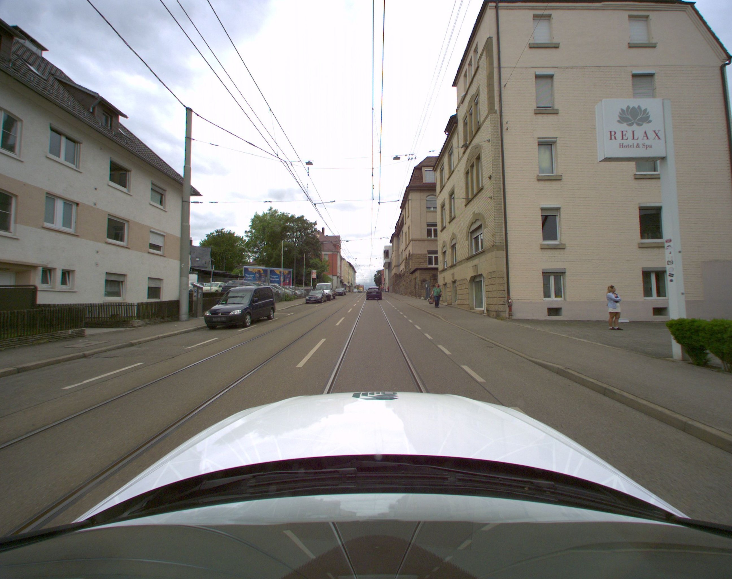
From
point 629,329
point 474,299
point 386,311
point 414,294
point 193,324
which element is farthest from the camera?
point 414,294

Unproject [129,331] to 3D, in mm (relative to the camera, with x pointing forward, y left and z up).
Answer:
(9736, 8594, -1531)

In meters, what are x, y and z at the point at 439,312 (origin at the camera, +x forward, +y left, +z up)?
(15.82, -3.94, -1.38)

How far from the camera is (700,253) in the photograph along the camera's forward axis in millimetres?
12712

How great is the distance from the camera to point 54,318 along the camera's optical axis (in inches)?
310

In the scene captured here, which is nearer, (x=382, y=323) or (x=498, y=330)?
(x=498, y=330)

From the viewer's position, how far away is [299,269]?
48254mm

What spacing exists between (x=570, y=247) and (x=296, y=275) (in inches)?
1760

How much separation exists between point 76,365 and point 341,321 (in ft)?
27.7

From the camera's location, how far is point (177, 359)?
20.1 feet

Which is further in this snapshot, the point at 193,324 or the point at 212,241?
the point at 212,241

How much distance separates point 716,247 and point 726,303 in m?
2.59

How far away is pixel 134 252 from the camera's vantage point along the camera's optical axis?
15199mm

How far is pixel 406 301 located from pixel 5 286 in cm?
2582

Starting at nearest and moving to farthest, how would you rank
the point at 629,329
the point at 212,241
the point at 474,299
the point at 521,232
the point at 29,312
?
the point at 29,312 → the point at 629,329 → the point at 521,232 → the point at 474,299 → the point at 212,241

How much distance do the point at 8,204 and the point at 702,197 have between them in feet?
97.7

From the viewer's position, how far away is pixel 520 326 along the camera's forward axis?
1010 centimetres

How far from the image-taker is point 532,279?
498 inches

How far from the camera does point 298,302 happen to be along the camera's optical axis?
28.4 meters

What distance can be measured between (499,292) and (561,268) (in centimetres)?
311

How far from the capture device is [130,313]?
10.7m

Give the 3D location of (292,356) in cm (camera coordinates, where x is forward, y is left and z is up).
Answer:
(637, 182, -156)

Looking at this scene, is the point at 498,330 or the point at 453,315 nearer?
the point at 498,330
